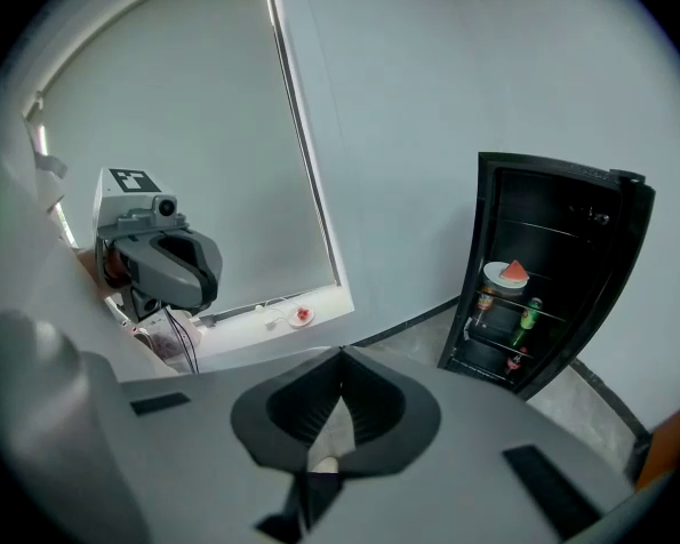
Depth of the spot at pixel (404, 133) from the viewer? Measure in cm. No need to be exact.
Seen from the camera, the spot at pixel (404, 133) lies at a depth of 59 cm.

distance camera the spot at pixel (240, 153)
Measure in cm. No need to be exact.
From where the picture was taken, the spot at pixel (240, 153) is about 59 cm away.

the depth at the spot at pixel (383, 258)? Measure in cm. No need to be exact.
In camera coordinates, the spot at pixel (383, 258) has a depth of 86 cm.

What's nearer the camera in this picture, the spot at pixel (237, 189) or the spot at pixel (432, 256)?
Of the spot at pixel (237, 189) and the spot at pixel (432, 256), the shallower in depth is the spot at pixel (237, 189).

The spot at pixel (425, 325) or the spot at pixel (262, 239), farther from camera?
Comparing how far the spot at pixel (425, 325) and the spot at pixel (262, 239) are from the camera, the farther is the spot at pixel (425, 325).

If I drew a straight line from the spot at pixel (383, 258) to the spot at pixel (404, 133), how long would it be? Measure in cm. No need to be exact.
In the real scene, the spot at pixel (383, 258) and the spot at pixel (404, 133) are separated by 60 cm, point to point.

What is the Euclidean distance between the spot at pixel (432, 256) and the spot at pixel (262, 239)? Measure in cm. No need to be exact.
From the spot at pixel (432, 256) to the spot at pixel (262, 239) it is 95 cm.

